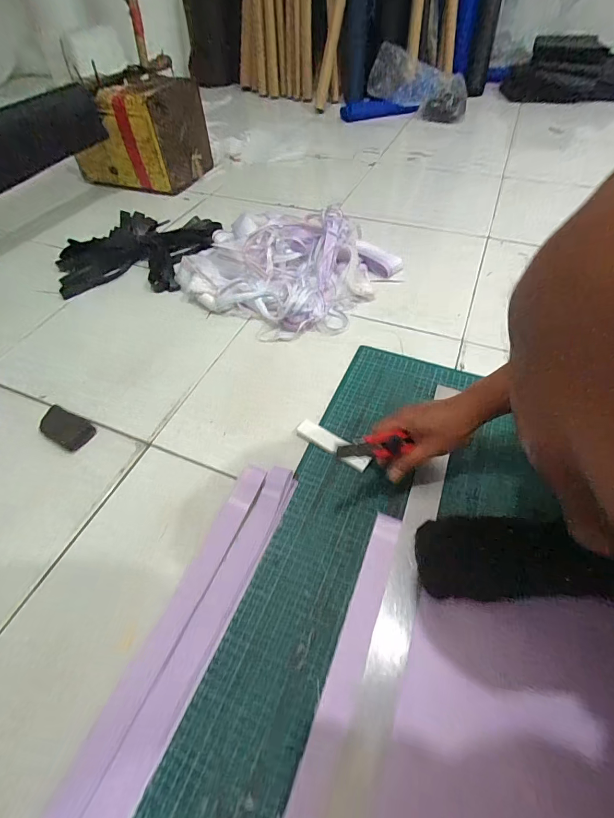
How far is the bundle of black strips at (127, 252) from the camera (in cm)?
86.8
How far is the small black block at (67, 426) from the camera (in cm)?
57.0
